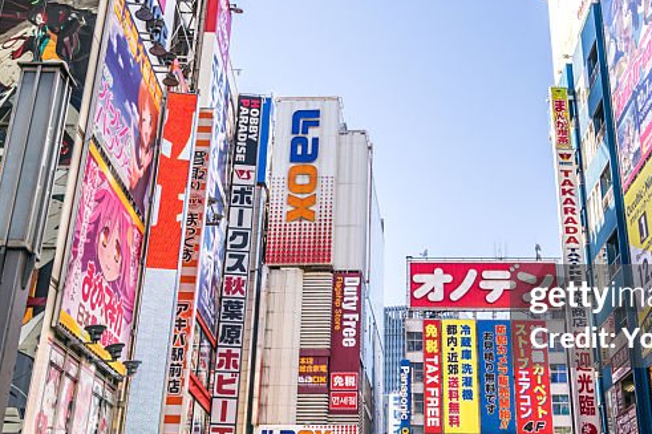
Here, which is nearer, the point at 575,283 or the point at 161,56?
the point at 161,56

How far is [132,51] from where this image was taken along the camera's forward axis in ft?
92.5

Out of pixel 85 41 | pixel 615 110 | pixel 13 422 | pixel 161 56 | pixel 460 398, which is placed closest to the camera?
pixel 13 422

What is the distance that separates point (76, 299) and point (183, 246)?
9.81 m

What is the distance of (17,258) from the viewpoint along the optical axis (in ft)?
29.6

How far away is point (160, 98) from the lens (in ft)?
106

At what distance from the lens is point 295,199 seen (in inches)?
2836

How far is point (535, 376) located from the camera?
2599 inches

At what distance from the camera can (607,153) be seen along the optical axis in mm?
45829

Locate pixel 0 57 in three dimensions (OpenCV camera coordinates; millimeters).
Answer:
(-9223, -4558, 24205)

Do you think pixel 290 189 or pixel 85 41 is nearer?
pixel 85 41

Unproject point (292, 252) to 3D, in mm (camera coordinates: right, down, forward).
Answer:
(-2654, 2873, 69233)

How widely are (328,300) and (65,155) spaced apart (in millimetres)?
45887

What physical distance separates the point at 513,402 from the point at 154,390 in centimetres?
4122

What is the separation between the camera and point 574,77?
53816 mm

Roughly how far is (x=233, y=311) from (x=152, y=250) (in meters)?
14.5

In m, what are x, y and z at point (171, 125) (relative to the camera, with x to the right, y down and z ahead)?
(-5.96, -3.59, 32.83)

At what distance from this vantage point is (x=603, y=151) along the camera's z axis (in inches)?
1842

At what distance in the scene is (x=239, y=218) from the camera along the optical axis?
45775mm

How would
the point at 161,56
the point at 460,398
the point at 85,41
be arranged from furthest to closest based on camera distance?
the point at 460,398
the point at 161,56
the point at 85,41

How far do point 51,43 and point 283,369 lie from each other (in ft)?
142

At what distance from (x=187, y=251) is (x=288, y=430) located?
53.4 feet

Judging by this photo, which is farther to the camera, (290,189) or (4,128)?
(290,189)
